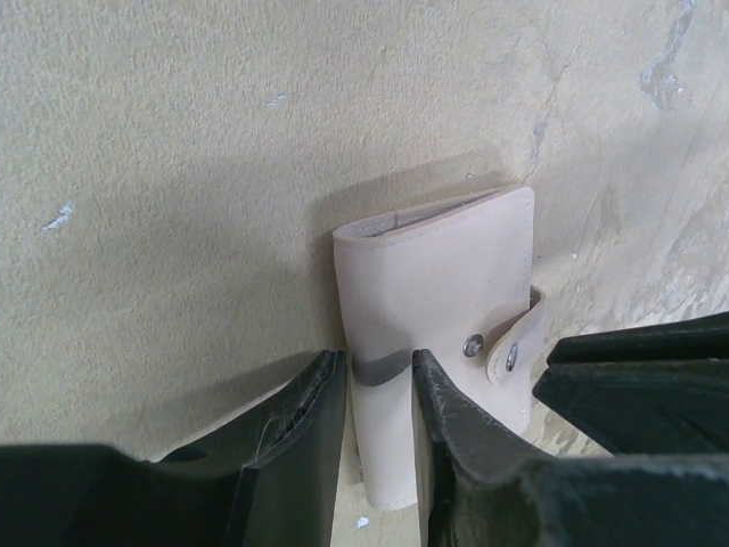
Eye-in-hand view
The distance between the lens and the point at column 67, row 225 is 10.9 centimetres.
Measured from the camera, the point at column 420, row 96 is 14.5 centimetres away.
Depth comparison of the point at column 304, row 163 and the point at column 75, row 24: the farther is the point at column 304, row 163.
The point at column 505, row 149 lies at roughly 17.1 centimetres from the camera.
